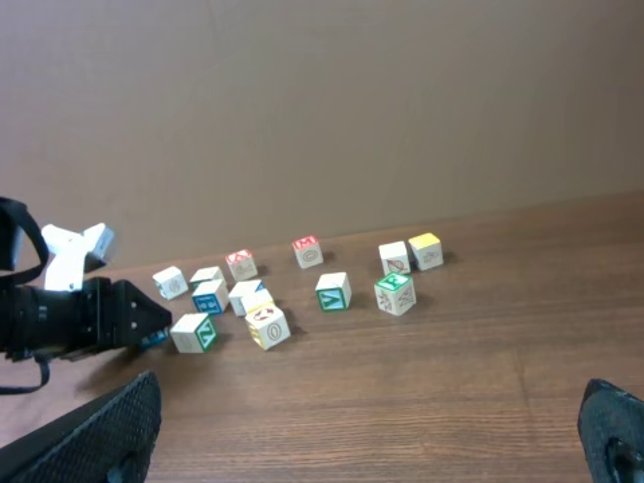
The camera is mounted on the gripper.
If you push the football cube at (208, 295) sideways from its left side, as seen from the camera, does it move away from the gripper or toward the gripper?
toward the gripper
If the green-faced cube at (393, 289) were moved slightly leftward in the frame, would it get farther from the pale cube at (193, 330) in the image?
no
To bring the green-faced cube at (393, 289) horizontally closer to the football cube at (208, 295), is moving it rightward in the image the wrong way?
yes
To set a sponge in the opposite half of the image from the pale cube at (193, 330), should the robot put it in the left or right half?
right
